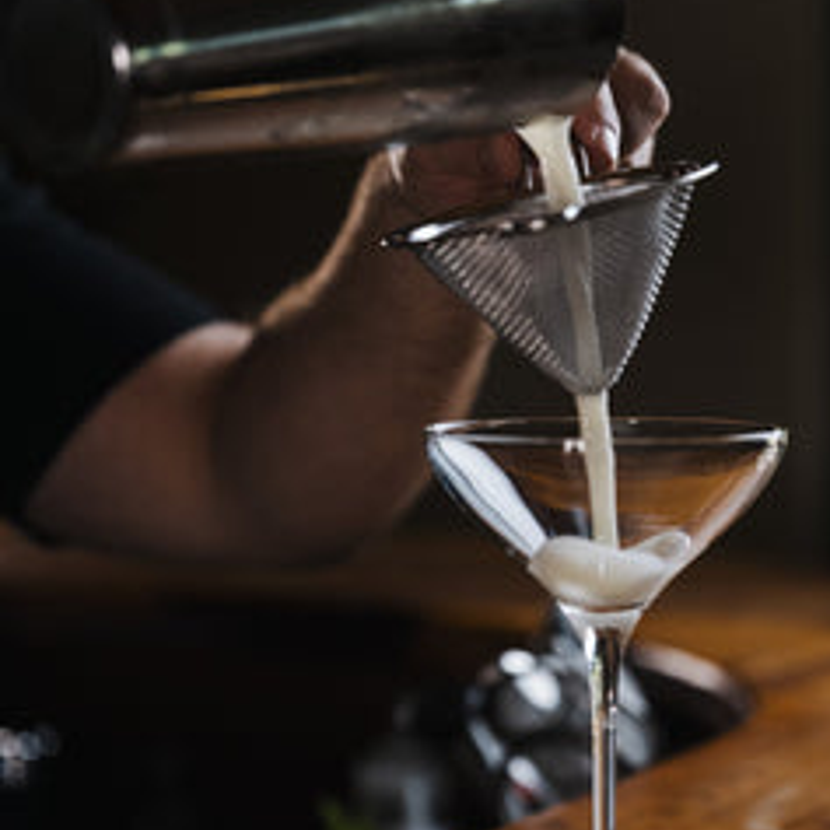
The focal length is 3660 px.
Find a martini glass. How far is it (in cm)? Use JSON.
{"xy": [604, 621], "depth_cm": 107.0}
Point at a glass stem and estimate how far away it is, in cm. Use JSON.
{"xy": [604, 779], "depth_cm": 106.2}
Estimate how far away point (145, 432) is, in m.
1.559
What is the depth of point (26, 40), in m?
0.928
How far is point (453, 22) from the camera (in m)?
0.987
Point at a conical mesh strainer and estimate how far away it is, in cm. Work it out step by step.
Position in the image: (565, 267)
Opposite edges: (450, 288), (674, 246)
Apparent size = √((674 - 450)² + (288 - 246)²) = 228 px
Real size ≈ 6.6 cm
Distance = focal length · real size / apparent size = 3660 · 6.6 / 228 = 105.9 cm
